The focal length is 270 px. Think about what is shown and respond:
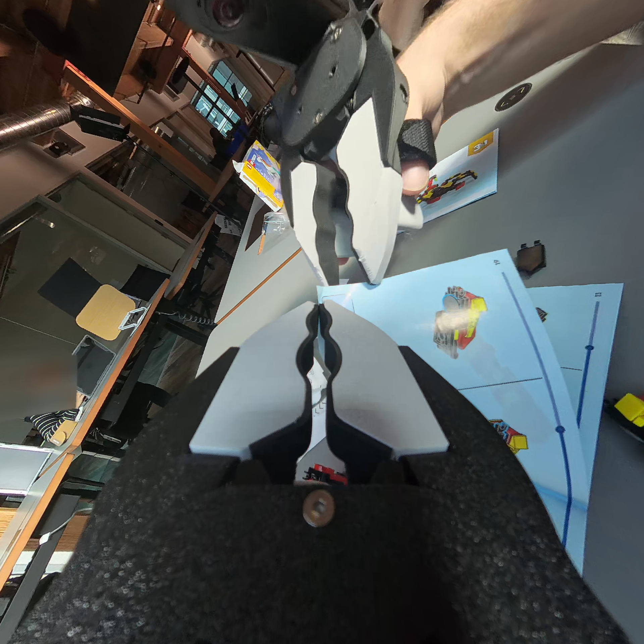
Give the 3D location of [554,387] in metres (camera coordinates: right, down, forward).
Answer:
(0.100, 0.028, 0.116)

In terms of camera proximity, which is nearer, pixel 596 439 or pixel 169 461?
pixel 169 461

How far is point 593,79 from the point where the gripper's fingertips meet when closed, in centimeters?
33.2

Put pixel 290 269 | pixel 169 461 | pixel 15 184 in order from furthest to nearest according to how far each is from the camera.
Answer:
pixel 15 184, pixel 290 269, pixel 169 461

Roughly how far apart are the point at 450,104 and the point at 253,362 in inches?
9.74

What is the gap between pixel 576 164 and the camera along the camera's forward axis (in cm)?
21.1

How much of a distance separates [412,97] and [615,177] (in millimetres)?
152

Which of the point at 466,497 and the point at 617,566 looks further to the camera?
the point at 617,566

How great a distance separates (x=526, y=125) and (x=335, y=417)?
1.175 ft

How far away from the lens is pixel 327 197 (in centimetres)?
17.4

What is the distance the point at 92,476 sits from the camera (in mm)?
3616

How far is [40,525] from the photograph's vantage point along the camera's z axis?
1096 millimetres

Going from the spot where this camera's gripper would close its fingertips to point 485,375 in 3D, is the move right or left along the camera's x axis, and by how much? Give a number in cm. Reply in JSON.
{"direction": "right", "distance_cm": 7.5}

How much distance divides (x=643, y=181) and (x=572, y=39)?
11.0 cm

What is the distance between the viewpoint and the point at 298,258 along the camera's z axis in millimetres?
522

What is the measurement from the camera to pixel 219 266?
4101 mm

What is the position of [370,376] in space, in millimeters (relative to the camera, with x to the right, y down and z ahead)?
(15, 17, 83)

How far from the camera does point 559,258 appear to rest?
187mm

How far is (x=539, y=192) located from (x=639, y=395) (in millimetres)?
172

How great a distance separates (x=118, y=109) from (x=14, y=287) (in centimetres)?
285.7

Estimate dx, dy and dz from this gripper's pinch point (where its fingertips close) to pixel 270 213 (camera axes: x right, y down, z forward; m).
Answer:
(-0.120, -0.244, 0.487)

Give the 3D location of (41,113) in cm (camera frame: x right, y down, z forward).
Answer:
(-346.6, -256.8, 333.4)

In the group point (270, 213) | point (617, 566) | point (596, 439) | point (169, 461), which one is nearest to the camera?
point (169, 461)

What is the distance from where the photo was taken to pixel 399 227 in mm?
157

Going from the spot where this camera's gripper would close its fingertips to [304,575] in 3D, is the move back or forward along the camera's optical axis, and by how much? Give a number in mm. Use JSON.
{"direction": "back", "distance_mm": 102}

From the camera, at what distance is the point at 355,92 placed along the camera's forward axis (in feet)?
0.48

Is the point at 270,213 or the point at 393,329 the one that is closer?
the point at 393,329
